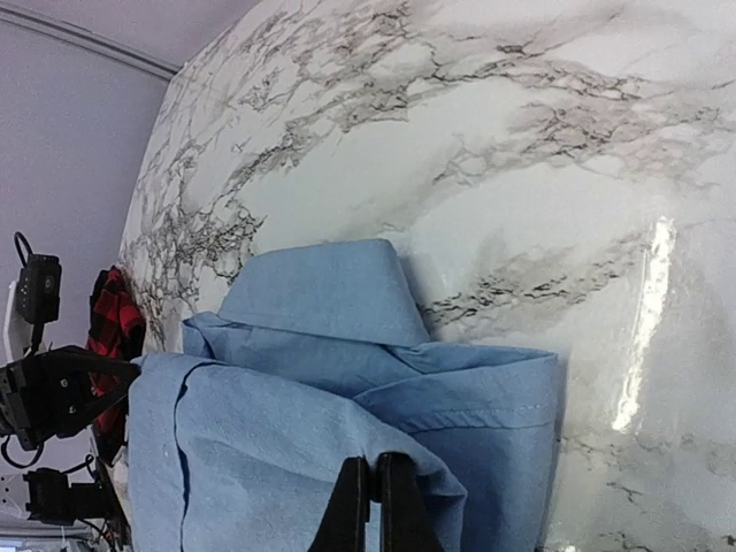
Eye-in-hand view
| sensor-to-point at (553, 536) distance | 100 mm. |
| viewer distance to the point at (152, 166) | 555 mm. |
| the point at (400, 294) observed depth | 154 mm. |
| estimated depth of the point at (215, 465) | 189 mm. |
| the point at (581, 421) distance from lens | 105 mm. |
